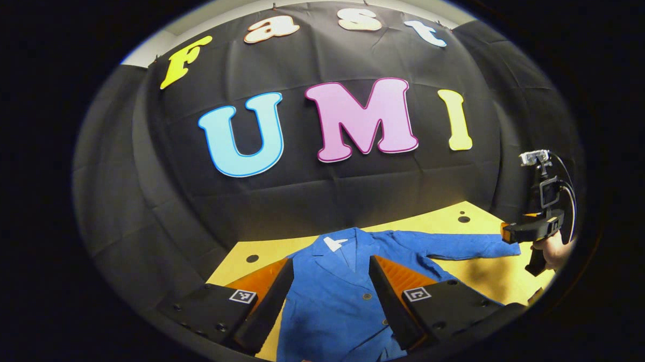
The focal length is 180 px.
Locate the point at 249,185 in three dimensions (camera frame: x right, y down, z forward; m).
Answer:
(-0.275, 0.015, 0.605)

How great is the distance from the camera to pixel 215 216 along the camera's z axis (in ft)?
2.169

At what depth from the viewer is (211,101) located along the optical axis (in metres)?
0.496

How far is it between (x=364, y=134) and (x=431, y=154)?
275mm

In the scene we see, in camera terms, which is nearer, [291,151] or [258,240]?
[291,151]

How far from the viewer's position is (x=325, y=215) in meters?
0.647

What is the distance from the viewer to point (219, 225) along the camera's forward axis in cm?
67.8

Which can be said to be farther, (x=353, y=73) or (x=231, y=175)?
(x=231, y=175)

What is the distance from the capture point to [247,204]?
0.632 m

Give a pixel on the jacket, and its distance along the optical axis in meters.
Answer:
(334, 306), 0.278 meters

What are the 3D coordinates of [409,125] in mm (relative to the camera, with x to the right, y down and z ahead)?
(298, -221, 511)

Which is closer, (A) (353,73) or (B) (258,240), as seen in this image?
(A) (353,73)

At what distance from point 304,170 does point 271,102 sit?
0.301m

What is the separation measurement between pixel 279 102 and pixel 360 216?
562 mm

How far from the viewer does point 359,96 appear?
0.504m

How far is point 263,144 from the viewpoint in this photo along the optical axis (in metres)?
0.556

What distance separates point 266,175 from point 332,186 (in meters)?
0.243

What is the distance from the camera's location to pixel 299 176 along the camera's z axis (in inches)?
23.48
